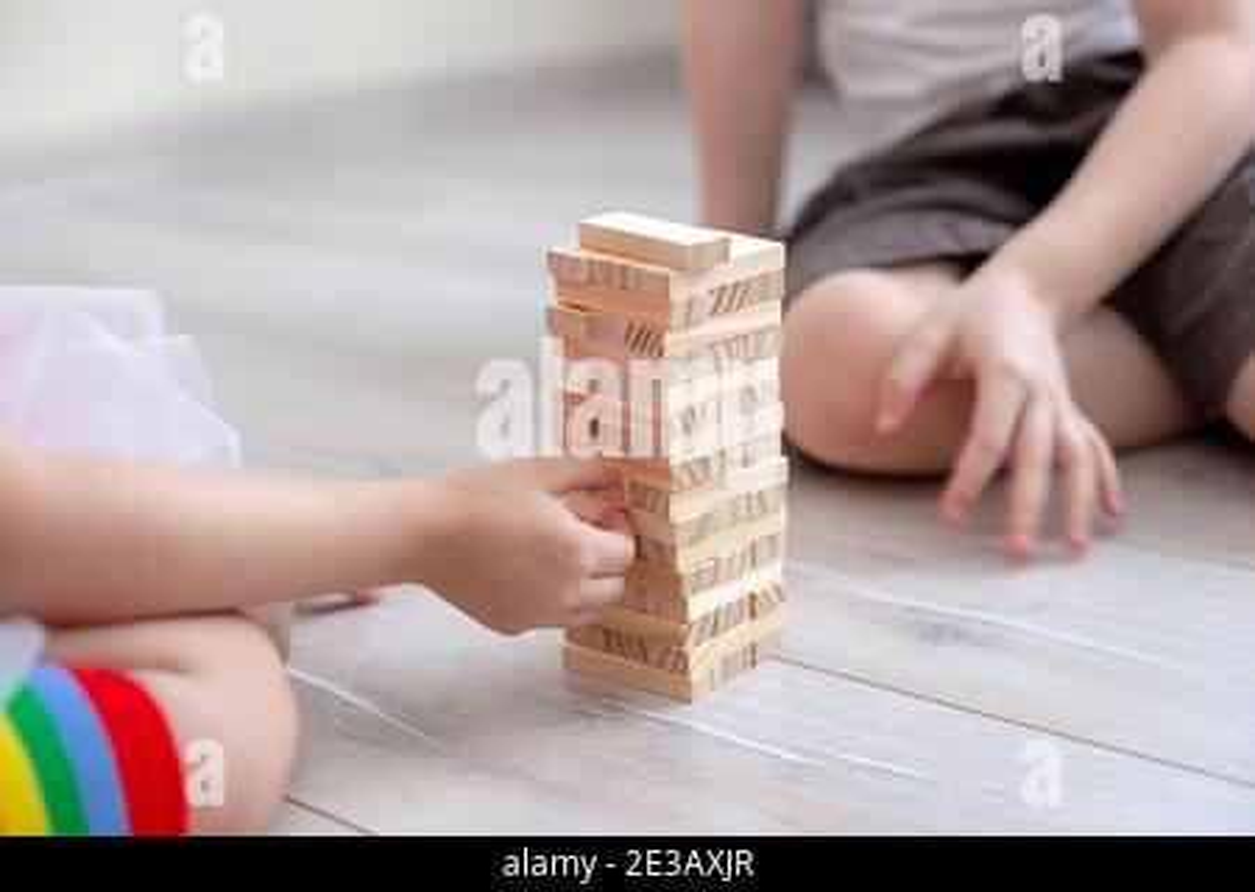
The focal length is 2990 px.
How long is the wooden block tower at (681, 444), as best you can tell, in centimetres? About 20 centimeters
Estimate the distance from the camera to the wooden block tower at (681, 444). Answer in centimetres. About 125 centimeters
